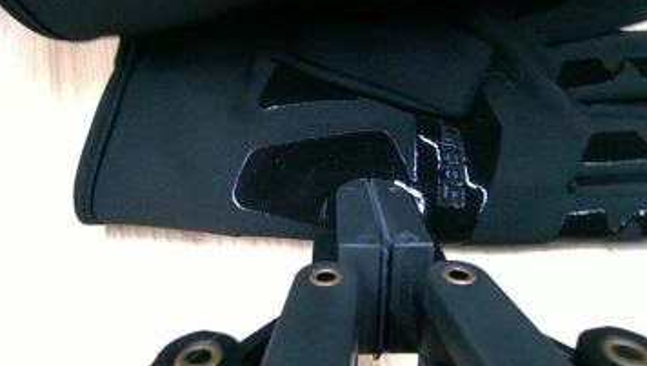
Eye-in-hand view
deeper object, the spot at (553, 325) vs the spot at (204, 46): the spot at (204, 46)
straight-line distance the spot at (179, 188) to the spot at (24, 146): 0.072 m
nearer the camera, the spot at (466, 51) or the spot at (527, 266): the spot at (527, 266)
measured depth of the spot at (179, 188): 0.109 m
